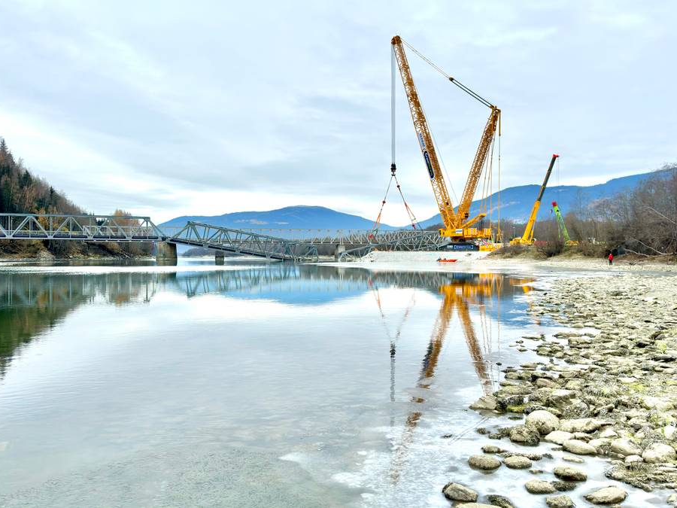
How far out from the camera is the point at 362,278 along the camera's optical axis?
1872 inches

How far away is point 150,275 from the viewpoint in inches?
2090

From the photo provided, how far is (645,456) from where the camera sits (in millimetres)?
5675

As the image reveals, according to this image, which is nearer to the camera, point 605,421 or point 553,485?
point 553,485

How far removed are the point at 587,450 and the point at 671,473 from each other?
2.89 ft

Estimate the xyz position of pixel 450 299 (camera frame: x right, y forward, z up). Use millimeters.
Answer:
(5622, 26172, -2313)

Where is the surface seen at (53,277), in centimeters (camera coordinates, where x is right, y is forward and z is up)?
(-2638, 4791, -217)

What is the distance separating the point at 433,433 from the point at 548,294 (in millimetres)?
22353

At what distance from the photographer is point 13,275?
50697 millimetres

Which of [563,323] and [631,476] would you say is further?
[563,323]

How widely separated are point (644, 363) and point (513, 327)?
6.52 metres

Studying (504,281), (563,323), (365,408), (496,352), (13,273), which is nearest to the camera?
(365,408)

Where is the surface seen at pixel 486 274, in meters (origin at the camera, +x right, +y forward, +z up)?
(14.80, 52.11, -2.04)

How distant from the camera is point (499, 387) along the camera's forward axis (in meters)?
9.20

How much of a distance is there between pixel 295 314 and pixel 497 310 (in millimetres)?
8265

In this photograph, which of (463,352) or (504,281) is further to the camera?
(504,281)

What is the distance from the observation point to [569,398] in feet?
25.9

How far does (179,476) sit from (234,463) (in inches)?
24.9

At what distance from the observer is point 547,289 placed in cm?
3079

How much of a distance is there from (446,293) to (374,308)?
340 inches

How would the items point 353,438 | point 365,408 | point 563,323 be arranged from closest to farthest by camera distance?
point 353,438 → point 365,408 → point 563,323

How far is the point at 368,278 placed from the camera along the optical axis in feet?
155

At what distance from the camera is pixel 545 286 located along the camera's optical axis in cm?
3336
